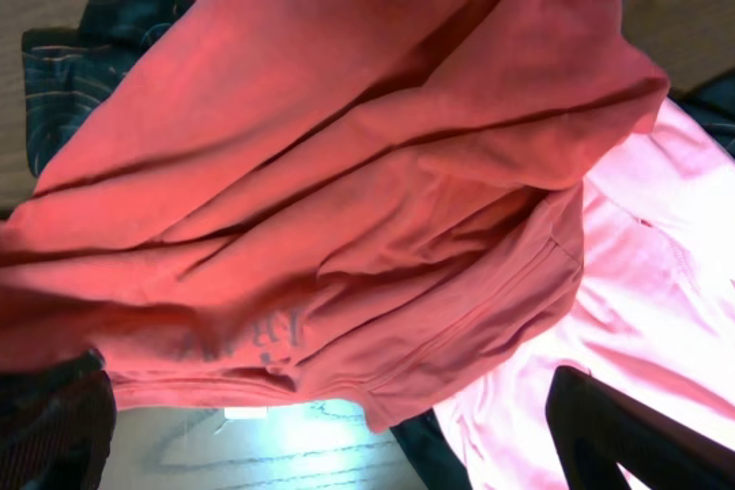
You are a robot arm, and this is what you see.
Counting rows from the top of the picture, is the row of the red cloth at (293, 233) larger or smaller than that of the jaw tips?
The row number is smaller for the red cloth at (293, 233).
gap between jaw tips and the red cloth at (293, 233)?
Around 21.1 centimetres to the red cloth.
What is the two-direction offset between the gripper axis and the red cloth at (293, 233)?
Go 2.4 centimetres left and 4.8 centimetres down.
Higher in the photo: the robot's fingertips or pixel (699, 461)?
In the photo, the robot's fingertips appear higher than pixel (699, 461).
